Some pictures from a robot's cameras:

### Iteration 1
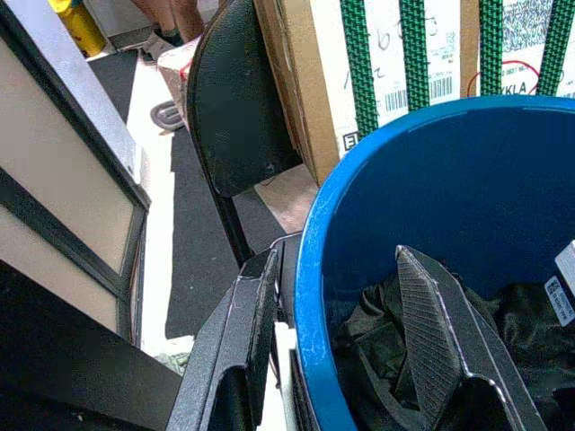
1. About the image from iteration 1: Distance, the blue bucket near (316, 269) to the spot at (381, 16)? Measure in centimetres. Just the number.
16.4

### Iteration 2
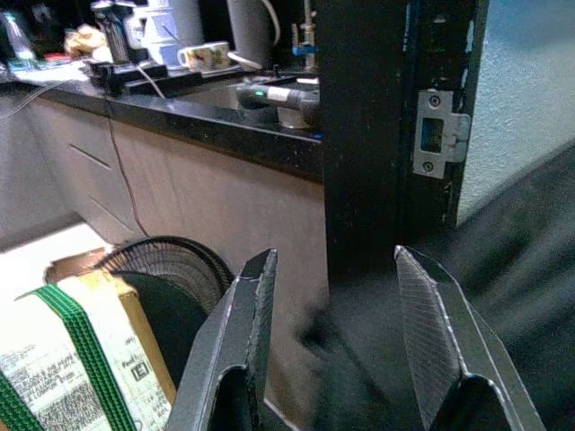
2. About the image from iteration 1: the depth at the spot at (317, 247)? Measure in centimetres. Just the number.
18.1
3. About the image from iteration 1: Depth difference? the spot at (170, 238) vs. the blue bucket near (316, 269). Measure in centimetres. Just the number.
80.9
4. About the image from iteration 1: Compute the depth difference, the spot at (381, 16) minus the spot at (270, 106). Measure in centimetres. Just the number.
-11.6
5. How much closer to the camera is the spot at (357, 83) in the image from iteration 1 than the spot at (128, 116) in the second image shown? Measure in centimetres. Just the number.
61.7
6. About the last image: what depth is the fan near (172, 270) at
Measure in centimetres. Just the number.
69.9
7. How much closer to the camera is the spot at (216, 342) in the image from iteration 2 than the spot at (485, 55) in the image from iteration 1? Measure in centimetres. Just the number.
17.5
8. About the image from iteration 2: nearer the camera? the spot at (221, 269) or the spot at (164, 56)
spot at (221, 269)
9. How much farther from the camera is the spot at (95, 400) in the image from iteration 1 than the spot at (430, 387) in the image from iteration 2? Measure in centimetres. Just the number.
27.2
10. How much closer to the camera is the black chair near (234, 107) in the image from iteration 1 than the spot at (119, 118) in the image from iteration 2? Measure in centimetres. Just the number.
56.9
